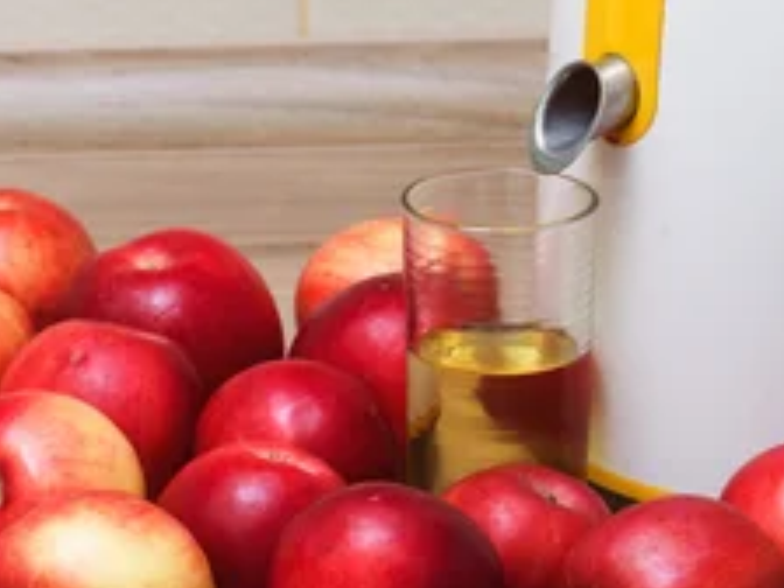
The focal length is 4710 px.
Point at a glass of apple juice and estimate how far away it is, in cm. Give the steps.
Position in the image: (498, 323)
Opposite edges: (488, 467), (505, 166)
Size in the image = √((505 - 488)² + (467 - 166)²) = 301 px
Physical size ≈ 10.4 cm
Depth = focal length · physical size / size in the image = 4710 · 10.4 / 301 = 162.7 cm
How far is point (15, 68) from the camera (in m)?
2.041
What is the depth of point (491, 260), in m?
1.610
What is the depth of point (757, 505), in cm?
155.9
